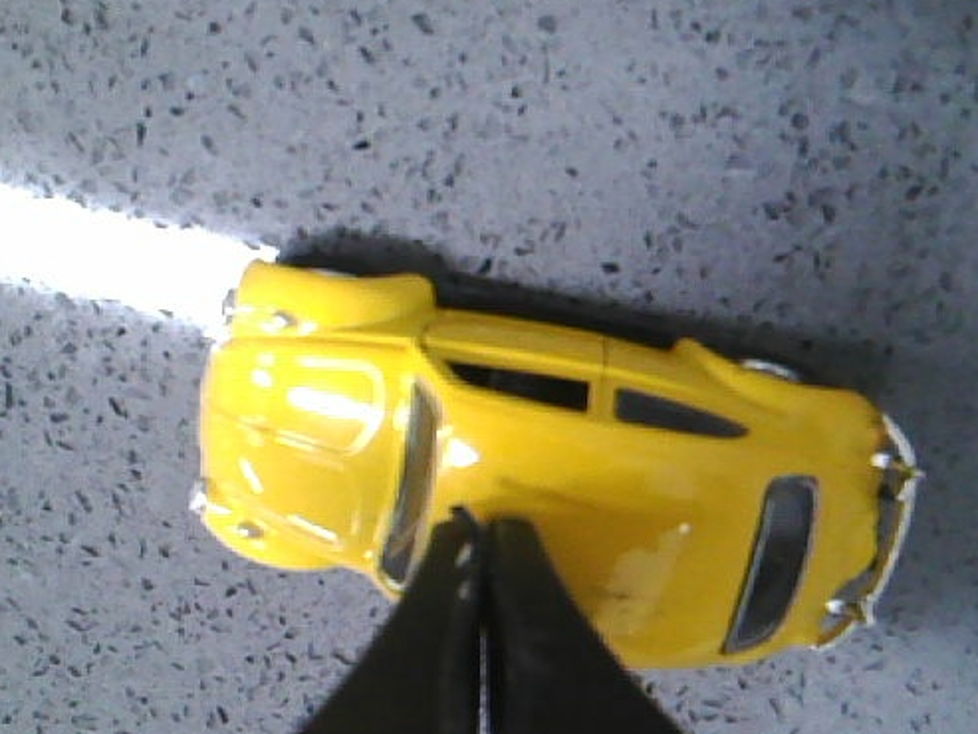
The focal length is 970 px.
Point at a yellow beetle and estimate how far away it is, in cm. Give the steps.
Pixel: (717, 504)
Edge pixels: (207, 376), (891, 566)
Span in pixels = sqrt((891 - 207)**2 + (566 - 376)**2) = 710 px
Physical span ~ 10.3 cm
Depth = focal length * physical span / span in pixels = 970 * 10.3 / 710 = 14.1 cm
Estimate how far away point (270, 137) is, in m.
0.155
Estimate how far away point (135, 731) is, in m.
0.178
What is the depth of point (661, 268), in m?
0.154
